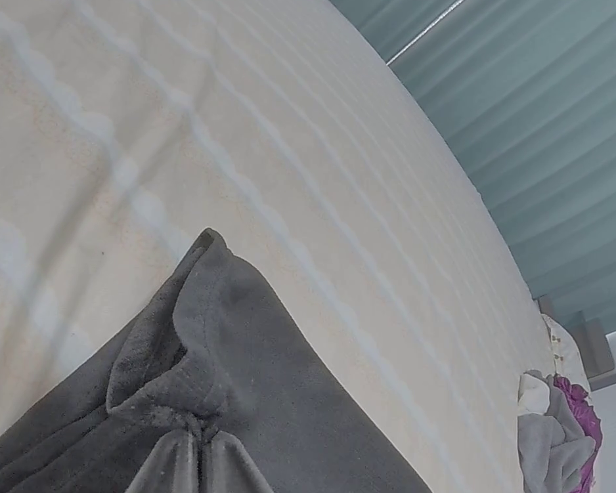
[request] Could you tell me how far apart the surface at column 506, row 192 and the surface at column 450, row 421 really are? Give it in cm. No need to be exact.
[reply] 145 cm
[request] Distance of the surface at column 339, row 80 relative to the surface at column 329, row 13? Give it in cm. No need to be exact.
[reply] Straight line: 57 cm.
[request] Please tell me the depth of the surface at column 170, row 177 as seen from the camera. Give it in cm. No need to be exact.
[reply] It's roughly 18 cm from the lens.
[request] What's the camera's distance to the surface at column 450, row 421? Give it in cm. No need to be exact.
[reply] Estimated at 31 cm.
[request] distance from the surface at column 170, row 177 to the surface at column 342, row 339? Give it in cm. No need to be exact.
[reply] My estimate is 15 cm.
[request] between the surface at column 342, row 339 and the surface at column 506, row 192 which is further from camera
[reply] The surface at column 506, row 192, it's more distant.
